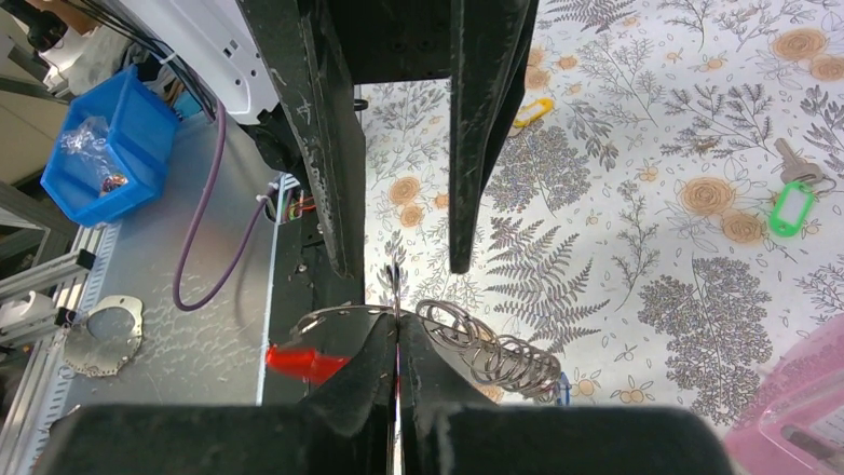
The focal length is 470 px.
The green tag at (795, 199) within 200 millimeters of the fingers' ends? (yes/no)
no
